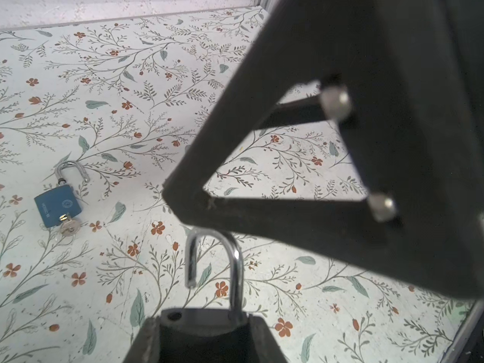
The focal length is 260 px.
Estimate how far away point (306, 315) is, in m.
0.281
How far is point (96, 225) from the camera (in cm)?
28.9
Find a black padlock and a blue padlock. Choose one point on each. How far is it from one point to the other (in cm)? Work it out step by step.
Black padlock: at (202, 354), depth ≈ 8.2 cm
Blue padlock: at (57, 208), depth ≈ 27.6 cm
Offset in the image plane ≈ 15.9 cm
Depth offset = 27.6 - 8.2 = 19.4 cm
Total distance = √(offset in the image plane² + depth offset²) = √(15.9² + 19.4²) = 25.1 cm
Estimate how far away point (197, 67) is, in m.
0.492
